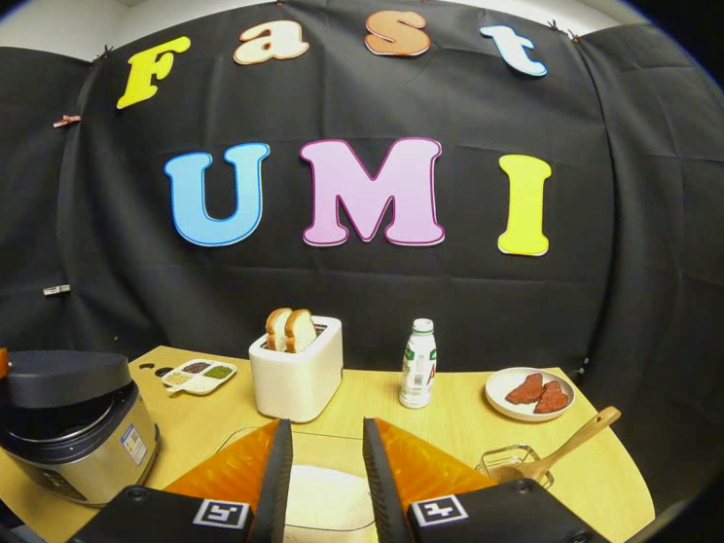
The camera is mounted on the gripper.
depth reading for the small bottle near (418, 377) - 22.4 in.
point-to-point distance the small bottle near (418, 377)–the rice cooker near (89, 430) - 21.9 in.
closer to camera (the wooden table near (439, 430) vs the spot at pixel (141, 221)) - The wooden table near (439, 430).
the spot at pixel (393, 197) depth value - 31.2 in.
